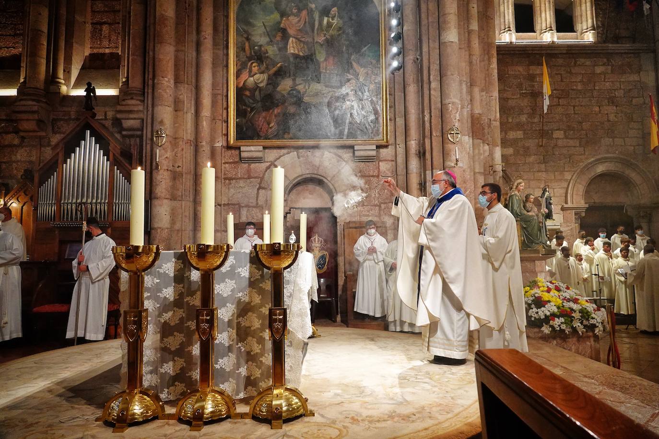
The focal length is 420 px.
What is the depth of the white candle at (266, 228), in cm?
470.5
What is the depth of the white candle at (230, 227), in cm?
394.5
